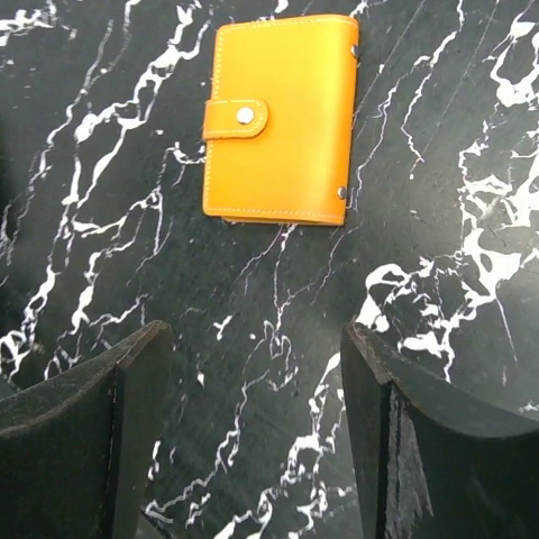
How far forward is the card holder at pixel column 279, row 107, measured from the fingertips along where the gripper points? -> 5.7 inches
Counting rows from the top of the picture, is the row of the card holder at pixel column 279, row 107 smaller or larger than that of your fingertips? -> smaller
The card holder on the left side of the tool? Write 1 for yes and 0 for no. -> 0
